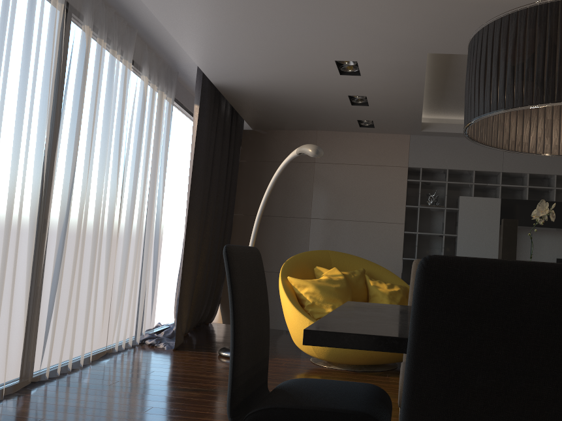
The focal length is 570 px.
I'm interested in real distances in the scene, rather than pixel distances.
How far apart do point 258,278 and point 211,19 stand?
8.23 ft

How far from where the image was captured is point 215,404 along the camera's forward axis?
3.57 metres

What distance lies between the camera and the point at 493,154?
6.67m

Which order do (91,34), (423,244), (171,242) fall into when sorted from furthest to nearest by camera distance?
(423,244) > (171,242) > (91,34)

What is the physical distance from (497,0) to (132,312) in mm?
3959

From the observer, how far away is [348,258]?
18.9 feet

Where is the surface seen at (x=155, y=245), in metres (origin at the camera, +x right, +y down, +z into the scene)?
(-1.20, 0.34, 5.79)

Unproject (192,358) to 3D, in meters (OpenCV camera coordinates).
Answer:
(-0.74, 1.26, 5.00)

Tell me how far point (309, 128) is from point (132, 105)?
2596 millimetres

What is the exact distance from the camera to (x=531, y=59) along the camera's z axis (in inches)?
61.6

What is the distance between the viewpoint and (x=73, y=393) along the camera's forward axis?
3704 mm

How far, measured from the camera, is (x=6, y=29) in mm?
3335

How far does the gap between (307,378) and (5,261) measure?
2.06m

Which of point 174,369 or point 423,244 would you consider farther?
point 423,244

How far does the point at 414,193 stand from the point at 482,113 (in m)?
5.57

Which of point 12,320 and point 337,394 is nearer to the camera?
point 337,394

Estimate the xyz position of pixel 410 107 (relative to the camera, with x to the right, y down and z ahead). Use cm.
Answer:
(130, -104, 568)

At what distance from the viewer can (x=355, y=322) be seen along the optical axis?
5.44 ft

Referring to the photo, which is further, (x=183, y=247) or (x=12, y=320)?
(x=183, y=247)

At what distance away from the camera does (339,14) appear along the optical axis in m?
3.68

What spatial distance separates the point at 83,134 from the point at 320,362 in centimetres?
264

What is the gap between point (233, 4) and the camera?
3.73 meters

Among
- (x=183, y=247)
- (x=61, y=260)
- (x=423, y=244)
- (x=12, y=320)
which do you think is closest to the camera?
(x=12, y=320)
